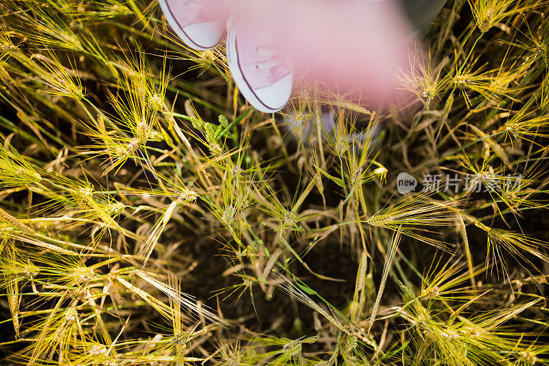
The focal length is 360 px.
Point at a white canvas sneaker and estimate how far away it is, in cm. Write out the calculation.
Location: (259, 68)
Edges: (232, 22), (281, 108)
Size in the image = √((281 - 232)² + (108 - 22)²) = 99 px
Physical size ≈ 15.0 cm
Depth = focal length · physical size / size in the image = 360 · 15.0 / 99 = 54.5 cm
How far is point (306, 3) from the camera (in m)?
0.48
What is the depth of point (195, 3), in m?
0.55
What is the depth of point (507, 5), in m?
0.64
